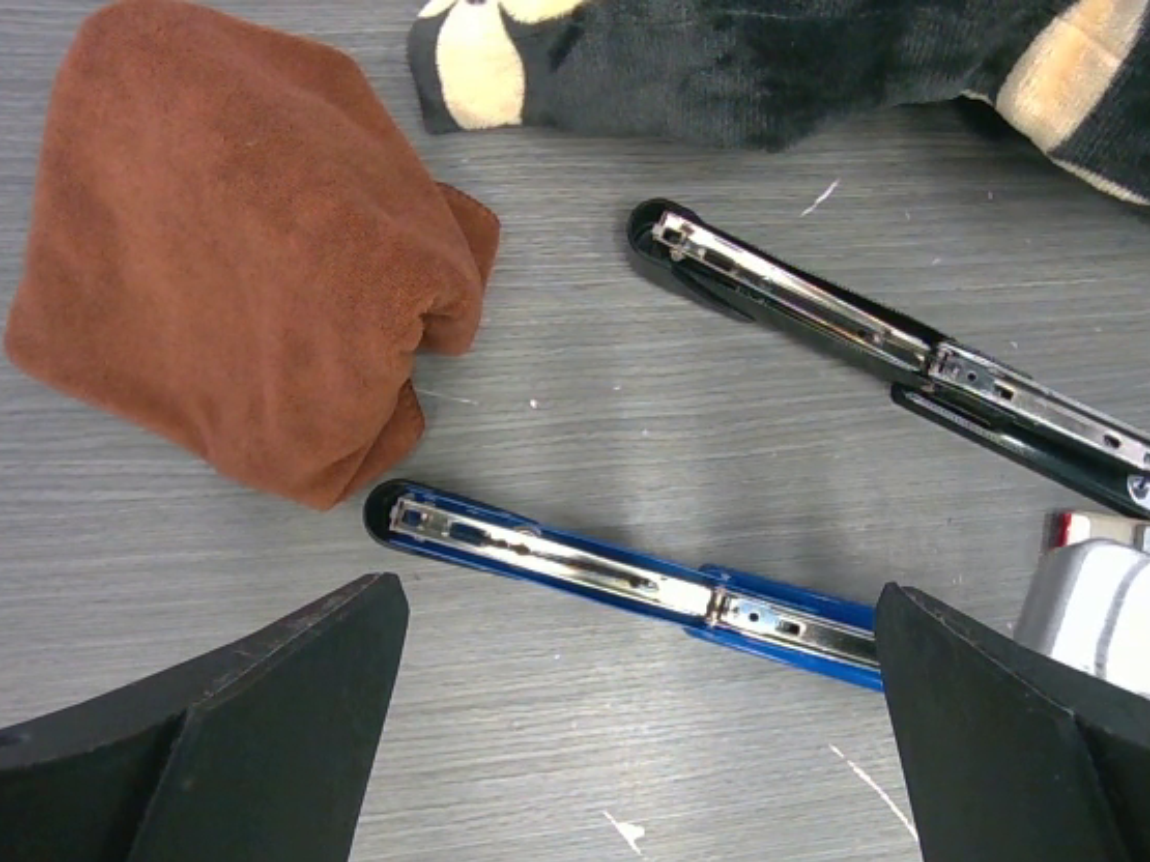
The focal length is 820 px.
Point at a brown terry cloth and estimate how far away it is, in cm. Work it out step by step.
Location: (249, 253)
Endpoints: (37, 182), (475, 328)
Span in the image = sqrt((475 - 37)**2 + (328 - 182)**2) = 462 px
Actual span ~ 15.0 cm
Distance from the camera = focal length * actual span / span in the image = 820 * 15.0 / 462 = 26.6 cm
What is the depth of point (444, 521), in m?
0.314
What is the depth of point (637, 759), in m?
0.350
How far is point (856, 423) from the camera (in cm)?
36.7
